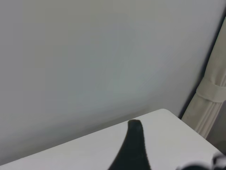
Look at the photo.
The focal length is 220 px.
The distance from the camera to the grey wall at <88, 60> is 0.697m.
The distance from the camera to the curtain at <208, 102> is 1.282m.
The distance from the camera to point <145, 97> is 1.035m.
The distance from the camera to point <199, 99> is 1.317m.
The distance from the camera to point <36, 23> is 0.537m.
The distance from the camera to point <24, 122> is 0.673m.
